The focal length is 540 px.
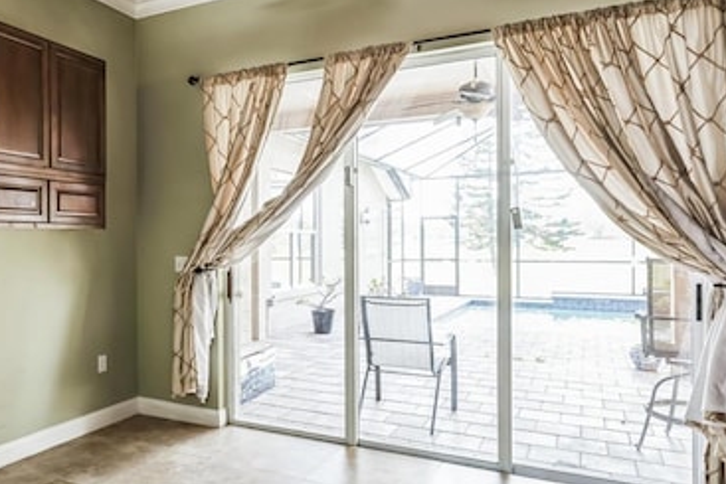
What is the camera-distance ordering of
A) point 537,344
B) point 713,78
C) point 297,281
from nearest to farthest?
point 713,78 < point 537,344 < point 297,281

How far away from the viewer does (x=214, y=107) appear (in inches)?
142

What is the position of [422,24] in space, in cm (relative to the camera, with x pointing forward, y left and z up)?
(321, -32, 125)

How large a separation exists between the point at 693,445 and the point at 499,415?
896 millimetres

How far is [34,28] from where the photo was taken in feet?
10.3

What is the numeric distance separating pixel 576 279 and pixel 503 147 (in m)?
0.83

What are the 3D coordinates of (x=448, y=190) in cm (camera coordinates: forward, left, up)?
(331, -48, 30)

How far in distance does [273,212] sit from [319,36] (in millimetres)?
1148

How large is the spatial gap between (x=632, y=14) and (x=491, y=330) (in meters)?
1.75

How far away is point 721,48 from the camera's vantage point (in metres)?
2.69

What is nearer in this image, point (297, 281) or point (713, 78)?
point (713, 78)

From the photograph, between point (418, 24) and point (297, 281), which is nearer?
point (418, 24)

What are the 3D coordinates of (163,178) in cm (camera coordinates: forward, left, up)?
(382, 150, 47)

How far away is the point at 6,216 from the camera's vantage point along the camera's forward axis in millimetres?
2654

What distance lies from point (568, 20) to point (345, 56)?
1191mm

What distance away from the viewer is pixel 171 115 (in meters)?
3.81

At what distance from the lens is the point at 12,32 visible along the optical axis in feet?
8.86

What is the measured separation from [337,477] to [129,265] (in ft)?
7.05

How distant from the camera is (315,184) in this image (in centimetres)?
331

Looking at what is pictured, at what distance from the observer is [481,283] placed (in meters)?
3.23

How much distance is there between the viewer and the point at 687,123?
8.88 feet

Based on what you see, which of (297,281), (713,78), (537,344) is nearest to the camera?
(713,78)
